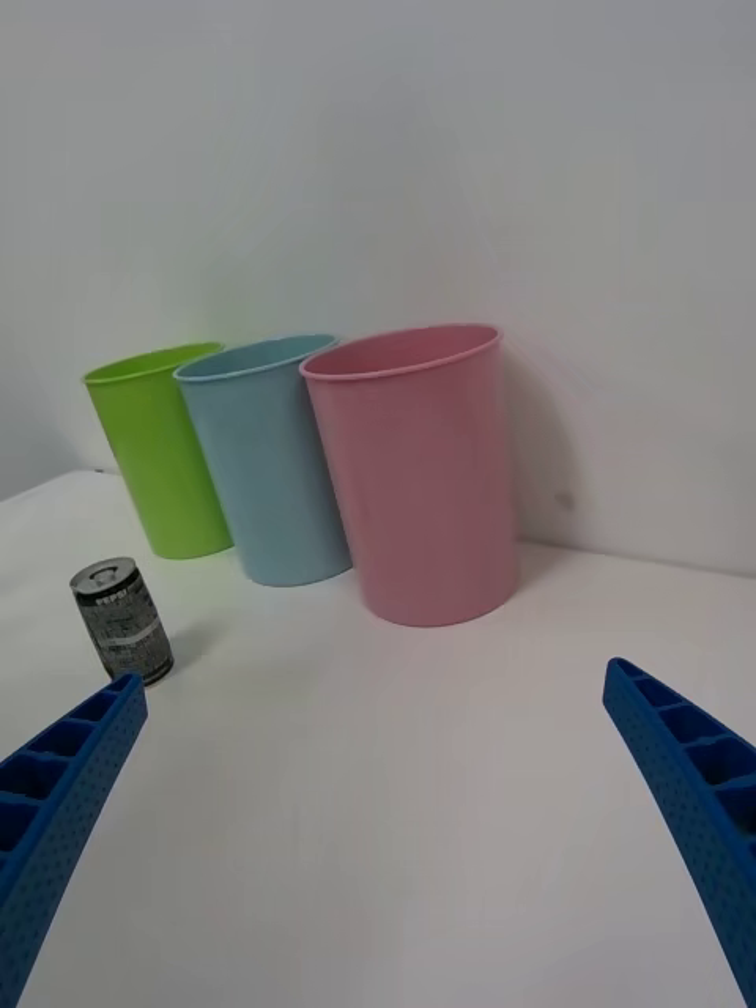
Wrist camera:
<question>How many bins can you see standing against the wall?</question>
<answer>Three bins</answer>
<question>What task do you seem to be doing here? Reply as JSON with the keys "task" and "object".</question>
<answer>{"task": "pick up the object and put it in a bin", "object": "drink can"}</answer>
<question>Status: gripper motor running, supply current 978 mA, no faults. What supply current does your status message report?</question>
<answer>The reported supply current is 978 mA.</answer>
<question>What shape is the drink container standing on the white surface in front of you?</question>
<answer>It is a cylinder.</answer>
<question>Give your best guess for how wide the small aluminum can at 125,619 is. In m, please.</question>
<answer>Approximately 0.057 m.</answer>
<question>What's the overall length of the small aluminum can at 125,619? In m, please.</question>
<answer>Approximately 0.111 m.</answer>
